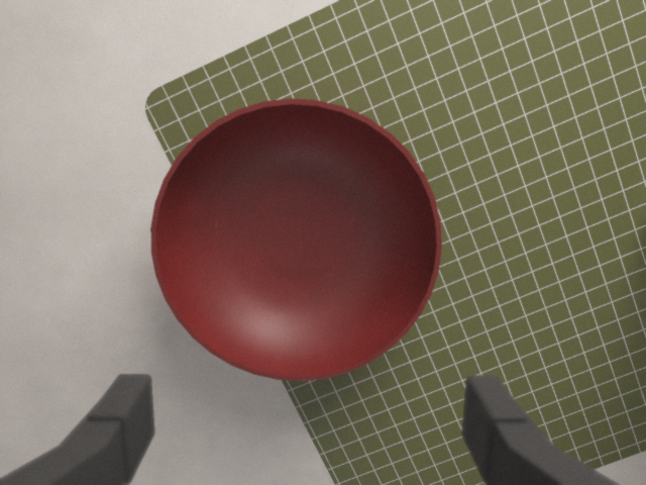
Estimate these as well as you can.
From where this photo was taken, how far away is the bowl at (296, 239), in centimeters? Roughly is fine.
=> About 34 centimeters.
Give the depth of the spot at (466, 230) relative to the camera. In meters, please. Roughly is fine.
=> About 0.35 meters.
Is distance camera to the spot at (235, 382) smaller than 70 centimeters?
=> Yes.
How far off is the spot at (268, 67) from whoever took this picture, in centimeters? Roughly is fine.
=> About 32 centimeters.
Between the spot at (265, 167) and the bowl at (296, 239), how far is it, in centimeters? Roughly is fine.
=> About 5 centimeters.
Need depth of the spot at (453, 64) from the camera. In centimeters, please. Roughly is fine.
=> About 32 centimeters.
